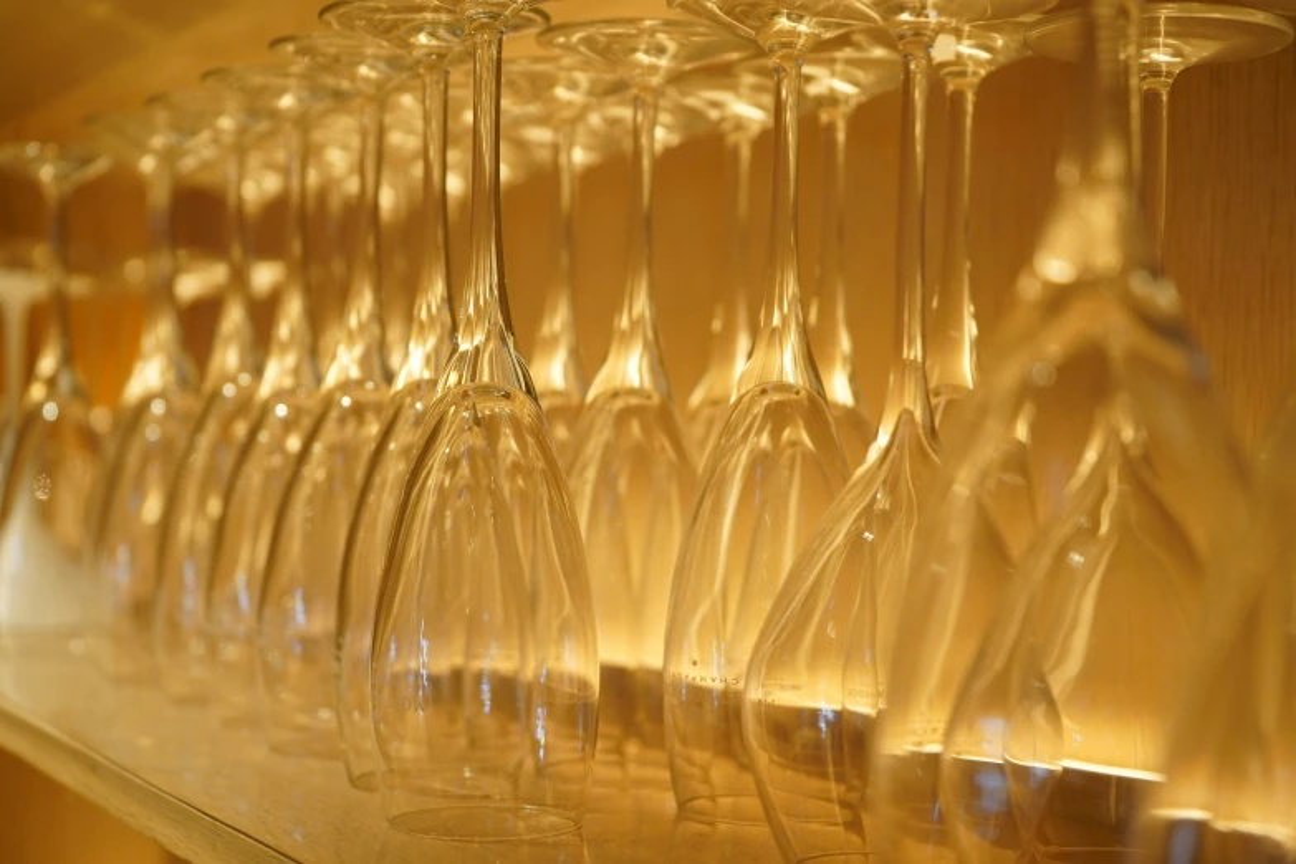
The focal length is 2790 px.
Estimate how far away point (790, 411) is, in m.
0.73
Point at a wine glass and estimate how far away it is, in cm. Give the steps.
Position in the image: (843, 585)
Edge pixels: (810, 856), (896, 62)
Apparent size = √((896 − 810)² + (856 − 62)²) = 799 px
True size ≈ 19.4 cm
Depth = focal length × true size / apparent size = 2790 × 19.4 / 799 = 67.7 cm
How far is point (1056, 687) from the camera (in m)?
0.61
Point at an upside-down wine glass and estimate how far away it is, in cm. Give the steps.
Position in the image: (636, 403)
Edge pixels: (623, 760), (649, 25)
Apparent size = √((649 − 623)² + (760 − 25)²) = 735 px
True size ≈ 21.6 cm
Depth = focal length × true size / apparent size = 2790 × 21.6 / 735 = 82.0 cm
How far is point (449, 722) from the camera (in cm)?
72.6
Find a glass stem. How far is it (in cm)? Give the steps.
Position in the image: (911, 244)
Edge pixels: (881, 446), (917, 32)
Apparent size = √((917 − 881)² + (446 − 32)²) = 416 px
True size ≈ 10.5 cm
Depth = focal length × true size / apparent size = 2790 × 10.5 / 416 = 70.4 cm
